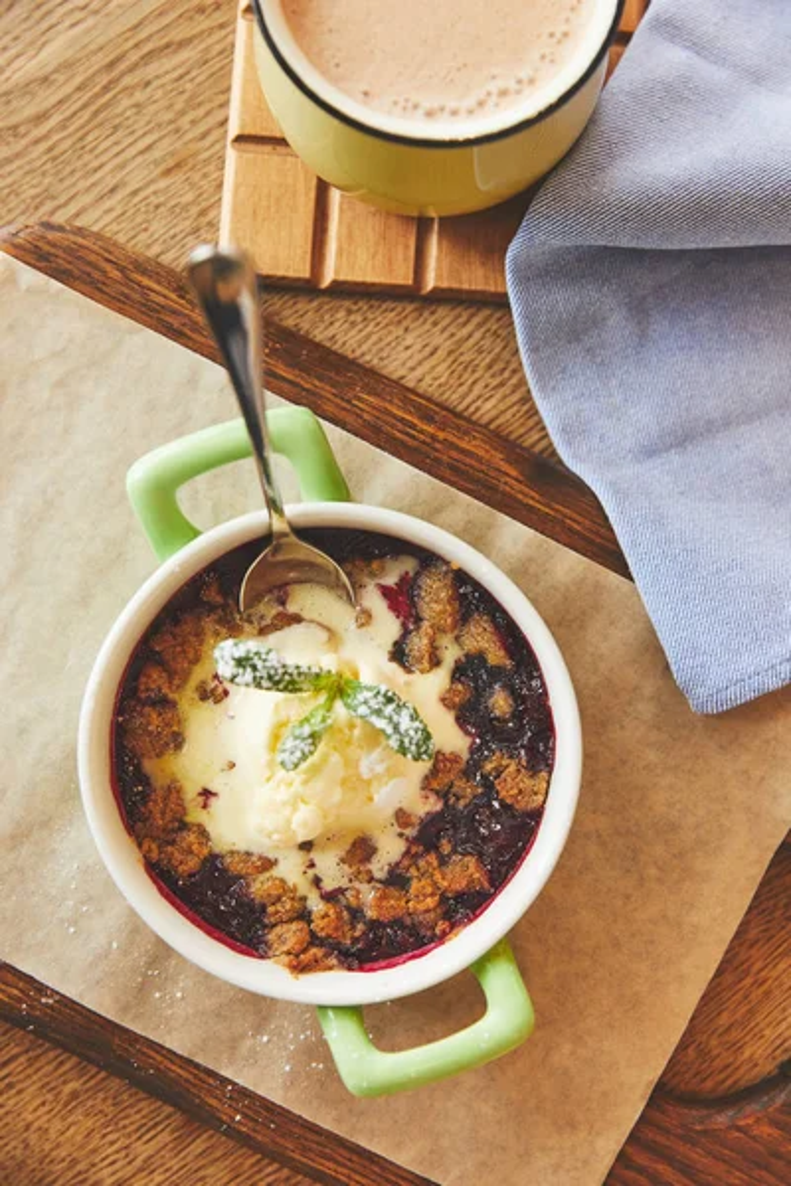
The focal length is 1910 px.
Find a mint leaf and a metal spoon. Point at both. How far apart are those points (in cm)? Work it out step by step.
Mint leaf: at (265, 669), depth ≈ 47.8 cm
Metal spoon: at (244, 370), depth ≈ 43.2 cm
Difference in the image plane ≈ 7.0 cm
Depth difference = 47.8 - 43.2 = 4.6 cm
Distance = √(difference in the image plane² + depth difference²) = √(7.0² + 4.6²) = 8.4 cm
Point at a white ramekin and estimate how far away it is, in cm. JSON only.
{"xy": [265, 969], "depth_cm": 49.6}
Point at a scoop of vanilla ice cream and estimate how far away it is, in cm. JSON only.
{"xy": [341, 756], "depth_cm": 49.3}
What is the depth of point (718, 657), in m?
0.527
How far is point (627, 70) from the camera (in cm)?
51.6
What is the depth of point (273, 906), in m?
0.504
